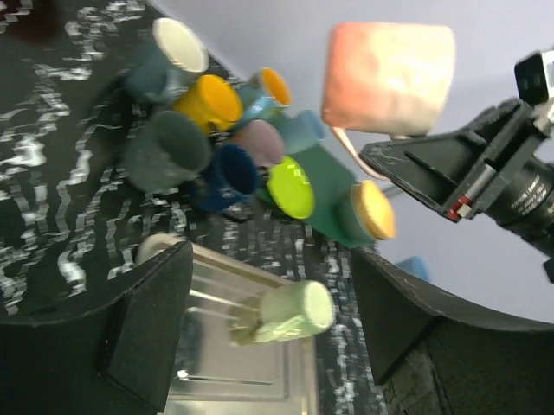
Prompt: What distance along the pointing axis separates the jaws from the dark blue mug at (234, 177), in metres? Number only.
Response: 0.316

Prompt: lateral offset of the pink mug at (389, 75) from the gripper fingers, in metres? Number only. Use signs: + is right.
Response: 0.081

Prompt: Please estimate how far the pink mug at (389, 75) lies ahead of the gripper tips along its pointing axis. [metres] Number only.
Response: 0.148

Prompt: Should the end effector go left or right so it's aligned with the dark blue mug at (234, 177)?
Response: left

